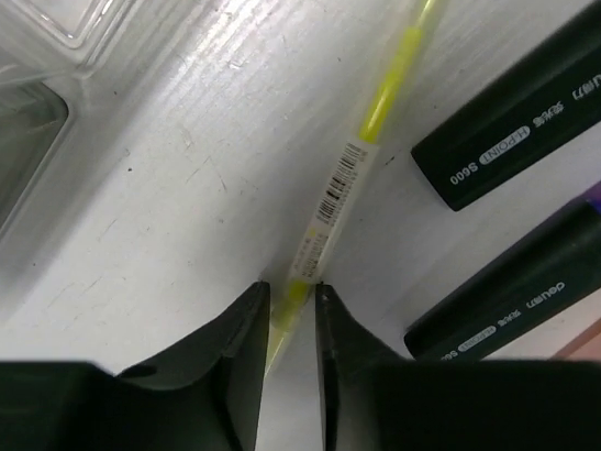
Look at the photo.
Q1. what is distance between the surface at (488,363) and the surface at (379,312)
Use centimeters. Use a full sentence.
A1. A string stretched from the surface at (488,363) to the surface at (379,312) would measure 12.1 cm.

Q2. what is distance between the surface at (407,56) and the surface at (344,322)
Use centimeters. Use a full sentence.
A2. A string stretched from the surface at (407,56) to the surface at (344,322) would measure 7.3 cm.

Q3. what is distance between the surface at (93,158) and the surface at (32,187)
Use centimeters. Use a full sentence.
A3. A string stretched from the surface at (93,158) to the surface at (32,187) would measure 2.3 cm.

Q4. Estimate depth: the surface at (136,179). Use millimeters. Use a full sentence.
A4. In this image, the depth of the surface at (136,179) is roughly 135 mm.

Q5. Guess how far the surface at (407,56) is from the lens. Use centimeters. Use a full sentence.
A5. The surface at (407,56) lies at roughly 11.8 cm from the camera.

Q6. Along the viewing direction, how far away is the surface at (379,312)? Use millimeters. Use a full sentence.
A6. The depth of the surface at (379,312) is 152 mm.

